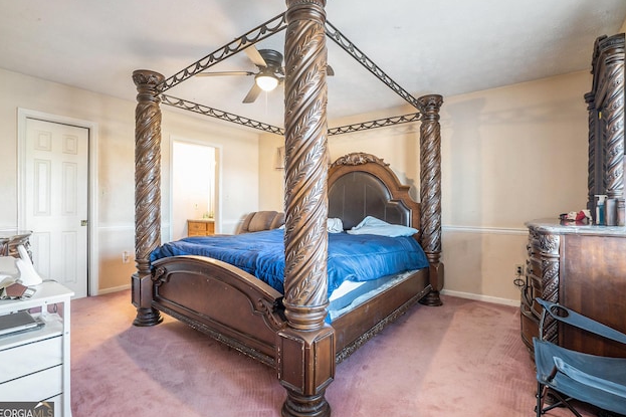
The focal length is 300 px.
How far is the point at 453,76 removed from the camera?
326 centimetres

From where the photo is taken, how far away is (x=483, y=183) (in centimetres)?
365

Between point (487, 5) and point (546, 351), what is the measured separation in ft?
7.29

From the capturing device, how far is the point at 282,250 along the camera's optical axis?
91.0 inches

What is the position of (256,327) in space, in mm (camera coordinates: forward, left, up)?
(1966, 372, -784)

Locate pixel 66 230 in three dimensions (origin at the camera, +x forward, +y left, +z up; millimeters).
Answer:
(3607, 2996, -269)

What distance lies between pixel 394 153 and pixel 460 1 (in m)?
2.35

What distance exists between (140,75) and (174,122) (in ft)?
5.90

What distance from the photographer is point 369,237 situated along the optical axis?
323 cm

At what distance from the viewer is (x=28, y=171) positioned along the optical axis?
3290 millimetres

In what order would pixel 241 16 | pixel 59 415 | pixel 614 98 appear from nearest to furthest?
pixel 59 415, pixel 614 98, pixel 241 16

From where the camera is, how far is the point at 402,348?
2457 mm

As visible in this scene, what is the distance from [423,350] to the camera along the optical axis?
2421mm

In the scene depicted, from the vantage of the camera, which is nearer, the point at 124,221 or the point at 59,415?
the point at 59,415

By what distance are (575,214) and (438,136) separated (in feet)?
5.15

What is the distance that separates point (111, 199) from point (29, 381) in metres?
3.18

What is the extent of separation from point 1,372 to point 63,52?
284 cm

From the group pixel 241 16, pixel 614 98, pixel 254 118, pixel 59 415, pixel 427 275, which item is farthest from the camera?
pixel 254 118

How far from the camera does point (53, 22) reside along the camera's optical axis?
229 centimetres

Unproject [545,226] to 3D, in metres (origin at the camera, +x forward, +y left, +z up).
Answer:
(1.89, -1.47, -0.11)

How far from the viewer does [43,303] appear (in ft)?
4.11

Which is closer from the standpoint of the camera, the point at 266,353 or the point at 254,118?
the point at 266,353
